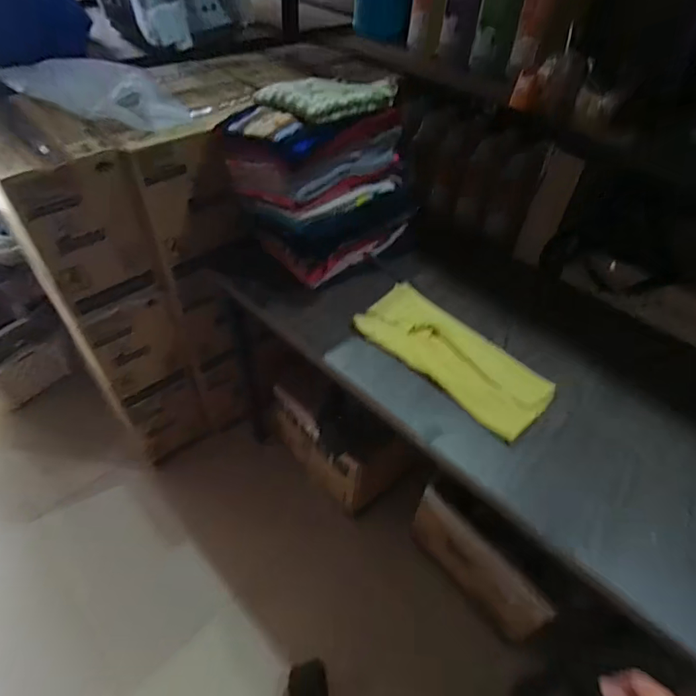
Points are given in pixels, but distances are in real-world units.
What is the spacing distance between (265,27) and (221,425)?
1.354 metres

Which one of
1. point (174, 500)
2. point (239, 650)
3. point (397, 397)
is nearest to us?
point (397, 397)

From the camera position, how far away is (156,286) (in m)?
1.122

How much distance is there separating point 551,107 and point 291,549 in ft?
5.219

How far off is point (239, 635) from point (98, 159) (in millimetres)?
1213

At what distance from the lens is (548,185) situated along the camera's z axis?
1.266 meters

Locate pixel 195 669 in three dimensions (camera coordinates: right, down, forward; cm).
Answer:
(-40.0, 84.5, 117.2)

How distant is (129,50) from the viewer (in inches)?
51.18

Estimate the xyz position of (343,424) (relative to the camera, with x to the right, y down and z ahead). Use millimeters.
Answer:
(-12, 205, 1196)

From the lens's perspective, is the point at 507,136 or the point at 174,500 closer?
the point at 507,136

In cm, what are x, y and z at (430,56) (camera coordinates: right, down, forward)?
(25.9, -91.5, 140.2)

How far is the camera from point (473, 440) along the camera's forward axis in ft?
2.482

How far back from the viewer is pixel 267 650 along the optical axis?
1196mm

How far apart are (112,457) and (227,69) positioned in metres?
1.614

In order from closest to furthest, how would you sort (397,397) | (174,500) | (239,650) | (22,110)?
(397,397), (22,110), (239,650), (174,500)

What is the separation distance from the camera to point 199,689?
44.95 inches

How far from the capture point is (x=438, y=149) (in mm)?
1565

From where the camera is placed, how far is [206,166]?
0.999 m

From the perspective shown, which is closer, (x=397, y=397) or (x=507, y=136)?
(x=397, y=397)

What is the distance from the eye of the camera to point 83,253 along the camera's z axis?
956 millimetres

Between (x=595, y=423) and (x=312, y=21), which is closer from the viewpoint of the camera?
(x=595, y=423)

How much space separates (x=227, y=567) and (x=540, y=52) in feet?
6.268

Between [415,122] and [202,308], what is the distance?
99.1cm
